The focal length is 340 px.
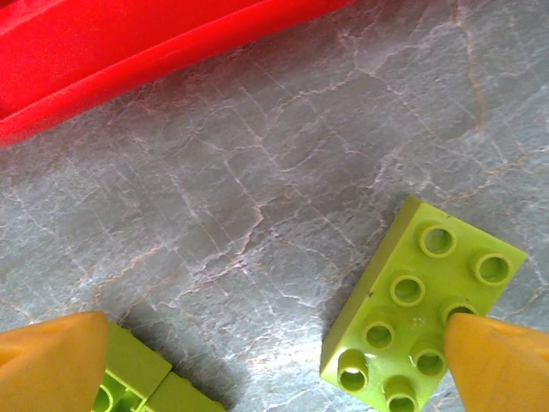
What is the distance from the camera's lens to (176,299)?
0.133 metres

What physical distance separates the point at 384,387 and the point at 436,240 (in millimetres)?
48

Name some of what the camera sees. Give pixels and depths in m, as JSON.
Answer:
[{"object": "table", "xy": [258, 197], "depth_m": 0.121}, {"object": "lime green brick", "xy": [412, 300], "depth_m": 0.097}]

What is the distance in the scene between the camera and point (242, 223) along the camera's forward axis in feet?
0.404

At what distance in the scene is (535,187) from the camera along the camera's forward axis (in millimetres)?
104

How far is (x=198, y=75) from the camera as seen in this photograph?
11.8cm

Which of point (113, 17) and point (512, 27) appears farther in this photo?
point (512, 27)

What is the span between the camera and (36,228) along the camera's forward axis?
140 millimetres

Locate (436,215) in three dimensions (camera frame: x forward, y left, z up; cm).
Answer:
(9.6, -4.6, -0.3)

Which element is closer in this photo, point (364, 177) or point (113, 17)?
point (113, 17)

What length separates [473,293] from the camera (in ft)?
0.316

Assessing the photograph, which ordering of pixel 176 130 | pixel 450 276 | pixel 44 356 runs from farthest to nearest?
pixel 176 130 → pixel 450 276 → pixel 44 356

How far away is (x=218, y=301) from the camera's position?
129mm

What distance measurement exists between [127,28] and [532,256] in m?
0.135

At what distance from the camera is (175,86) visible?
12.0 cm

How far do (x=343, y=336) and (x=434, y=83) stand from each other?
84mm

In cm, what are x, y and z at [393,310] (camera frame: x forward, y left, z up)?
(10.0, -3.5, -3.2)
